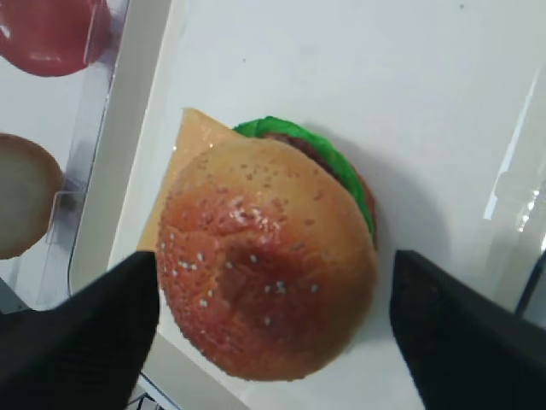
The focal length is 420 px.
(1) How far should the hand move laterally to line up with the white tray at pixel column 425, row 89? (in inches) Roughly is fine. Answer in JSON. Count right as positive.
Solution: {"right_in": 3}
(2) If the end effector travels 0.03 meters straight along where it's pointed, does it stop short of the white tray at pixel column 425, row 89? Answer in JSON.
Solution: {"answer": true}
